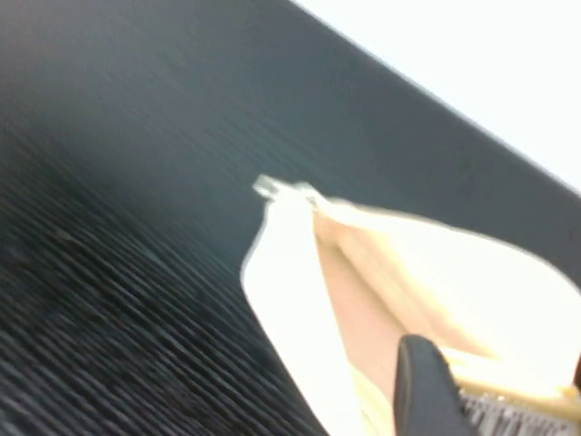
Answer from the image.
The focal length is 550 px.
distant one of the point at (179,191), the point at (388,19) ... The point at (388,19)
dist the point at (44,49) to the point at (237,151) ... 13.4 cm
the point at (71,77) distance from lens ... 33.3 cm
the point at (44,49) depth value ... 33.8 cm
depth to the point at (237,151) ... 32.8 cm
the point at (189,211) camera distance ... 31.2 cm
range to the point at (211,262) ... 30.0 cm
